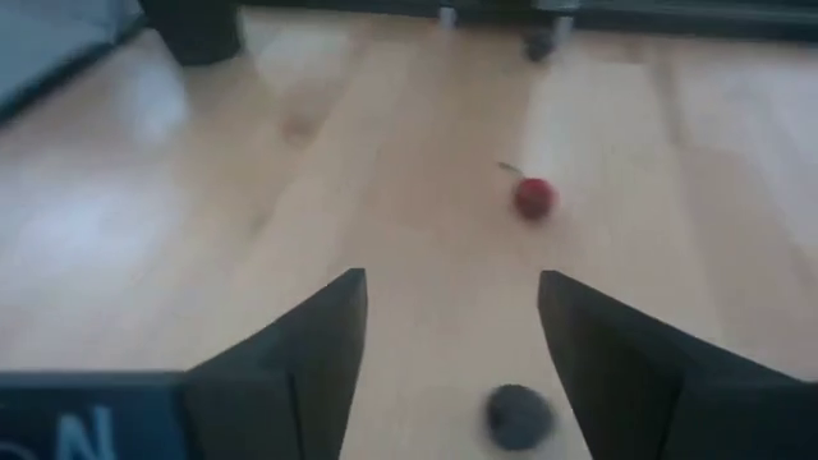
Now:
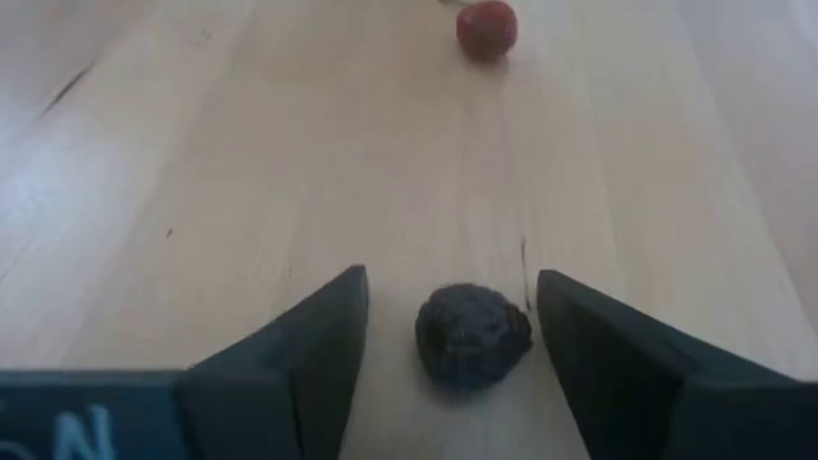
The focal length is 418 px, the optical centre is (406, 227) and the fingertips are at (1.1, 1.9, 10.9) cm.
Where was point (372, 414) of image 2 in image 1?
out of view
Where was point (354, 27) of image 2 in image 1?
[442, 190]
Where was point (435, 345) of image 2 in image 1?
[495, 420]
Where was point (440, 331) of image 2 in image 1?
[499, 412]
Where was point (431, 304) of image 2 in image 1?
[496, 399]
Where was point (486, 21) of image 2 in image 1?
[533, 194]
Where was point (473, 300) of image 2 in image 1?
[522, 399]
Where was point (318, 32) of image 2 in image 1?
[418, 192]
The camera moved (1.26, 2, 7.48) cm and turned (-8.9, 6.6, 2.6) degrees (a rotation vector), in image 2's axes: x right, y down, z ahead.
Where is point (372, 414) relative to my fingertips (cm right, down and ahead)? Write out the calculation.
Same point in image 1: out of view, so can't triangulate
Depth by eye ≈ 9.1 cm
Right of the camera = (x - centre x) * depth / focal length = (372 - 406) * 9.1 / 418 = -0.7 cm
Down from the camera = (y - centre y) * depth / focal length = (414 - 227) * 9.1 / 418 = 4.1 cm
From the fingertips = (right, down, depth) - fingertips = (-0.7, 4.1, 9.1) - (1.1, 1.9, 10.9) = (-1.8, 2.2, -1.8) cm
Between the fingers? maybe
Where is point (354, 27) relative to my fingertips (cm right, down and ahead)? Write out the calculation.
Same point in image 1: (442, 190)
Lens distortion: small
Without the rotation = (442, 190) rotated by (8.9, -6.6, -2.6) degrees = (391, 123)
Disparity in y = 123 - 27 = 96 px
Pixels from centre = 123 - 227 = -104 px
Depth = (focal length * move down - pixels from centre * move ahead) / disparity = (418 * 2 - (-104) * 7.48) / 96 = (836 - (-777.92)) / 96 = 1613.92 / 96 = 16.8 cm
Right of the camera = (x - centre x) * depth / focal length = (354 - 406) * 16.8 / 418 = -2.1 cm
Down from the camera = (y - centre y) * depth / focal length = (27 - 227) * 16.8 / 418 = -8.0 cm
From the fingertips = (right, down, depth) - fingertips = (-2.1, -8.0, 16.8) - (1.1, 1.9, 10.9) = (-3.2, -9.9, 5.9) cm
Between the fingers? no
